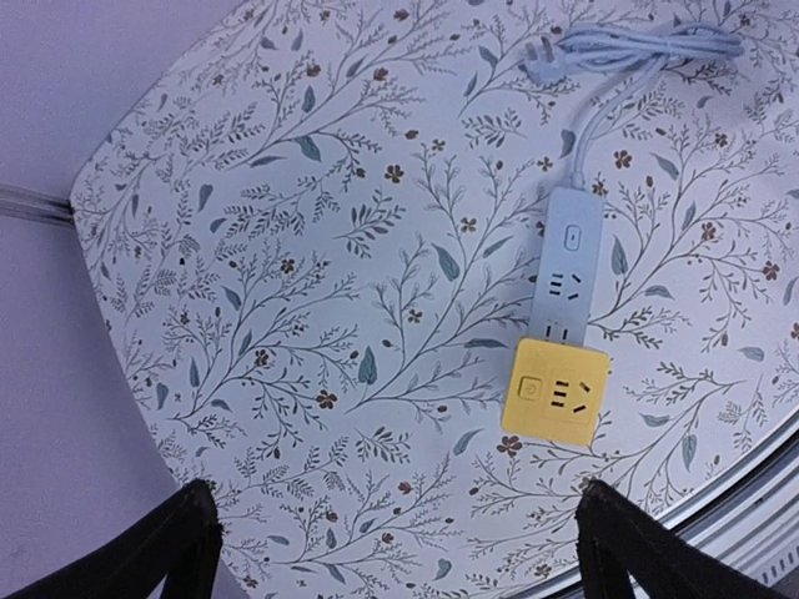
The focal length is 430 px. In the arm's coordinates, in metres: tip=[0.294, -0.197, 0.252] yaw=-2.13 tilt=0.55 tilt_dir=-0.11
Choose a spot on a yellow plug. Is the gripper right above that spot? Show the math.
Yellow plug: pixel (556, 389)
Spot straight below the gripper: (475, 374)
Offset right in the picture ≈ 0.056 m
Offset up in the picture ≈ 0.003 m
Picture right, in the arm's axes = (cos(yaw), sin(yaw)) = (cos(-2.13), sin(-2.13)) = (-0.531, -0.848)
Picture up, in the arm's axes = (-sin(yaw), cos(yaw)) = (0.848, -0.531)
Move = offset right * picture right + offset up * picture up = 0.056 * (-0.531, -0.848) + 0.003 * (0.848, -0.531) = (-0.027, -0.049) m
Target = tip + move = (0.294, -0.197) + (-0.027, -0.049) = (0.267, -0.246) m
Distance to move = sqrt((-0.027)^2 + (-0.049)^2) = 0.056 m
Lined up (within 0.02 m)? 0.056 >= 0.02, so no
